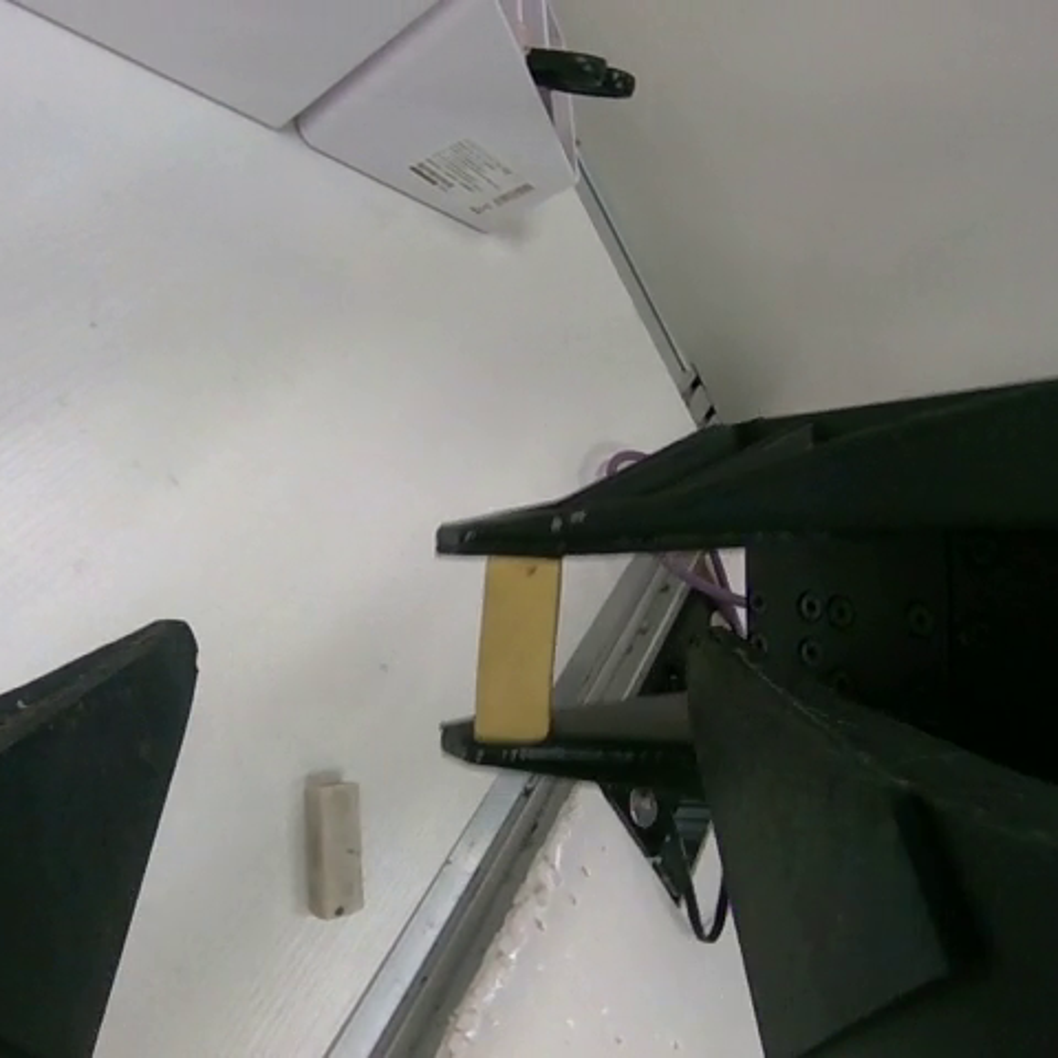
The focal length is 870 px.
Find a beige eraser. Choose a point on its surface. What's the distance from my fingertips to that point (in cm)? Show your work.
Where the fingertips would meet: pixel (435, 640), depth ≈ 14.9 cm
Beige eraser: pixel (331, 803), depth ≈ 36.4 cm
Ahead = object depth - fingertip depth = 36.4 - 14.9 = 21.5 cm
Right of the fingertips ≈ -5.2 cm
Down from the fingertips ≈ 9.4 cm
Total distance = √(ahead² + right² + down²) = √(21.5² + (-5.2)² + 9.4²) = 24.0 cm
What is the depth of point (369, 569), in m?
0.414
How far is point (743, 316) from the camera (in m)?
0.736
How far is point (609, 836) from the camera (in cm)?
50.9
